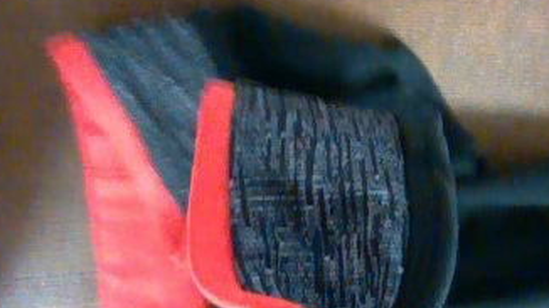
camera-to-pixel (216, 15) distance:
9 inches
depth at pixel (470, 37):
9 inches
distance from camera to pixel (93, 298):
10 inches
